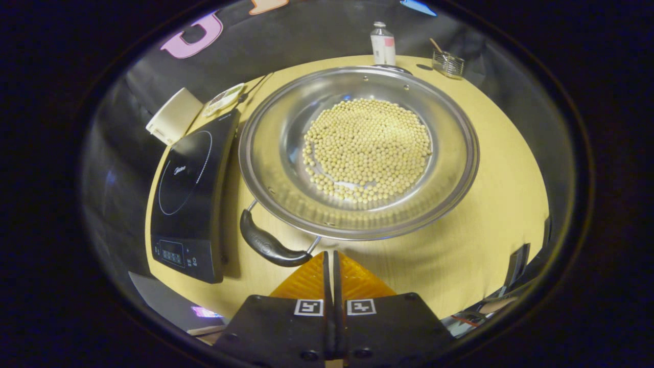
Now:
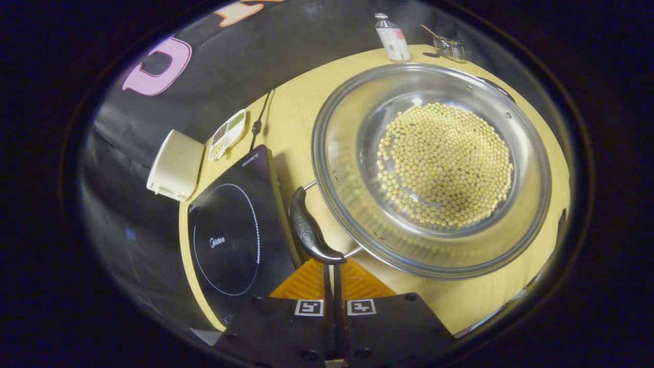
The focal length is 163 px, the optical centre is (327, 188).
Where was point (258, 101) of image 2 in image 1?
[257, 79]
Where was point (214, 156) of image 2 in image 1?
[206, 114]
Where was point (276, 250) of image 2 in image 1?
[208, 174]
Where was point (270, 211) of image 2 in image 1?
[217, 149]
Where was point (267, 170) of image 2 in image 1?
[229, 125]
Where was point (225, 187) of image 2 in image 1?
[200, 134]
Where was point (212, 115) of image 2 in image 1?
[218, 82]
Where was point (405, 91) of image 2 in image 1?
[352, 86]
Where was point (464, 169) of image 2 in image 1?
[371, 149]
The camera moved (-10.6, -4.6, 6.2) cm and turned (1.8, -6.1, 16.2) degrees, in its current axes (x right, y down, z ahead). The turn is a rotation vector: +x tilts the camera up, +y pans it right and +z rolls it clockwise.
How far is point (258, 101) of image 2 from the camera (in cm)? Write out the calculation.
In image 1: (257, 79)
Lens distortion: too large to triangulate
Depth by eye: about 41.1 cm
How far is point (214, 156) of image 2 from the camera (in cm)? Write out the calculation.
In image 1: (206, 114)
Lens distortion: too large to triangulate
Depth by eye: about 35.9 cm
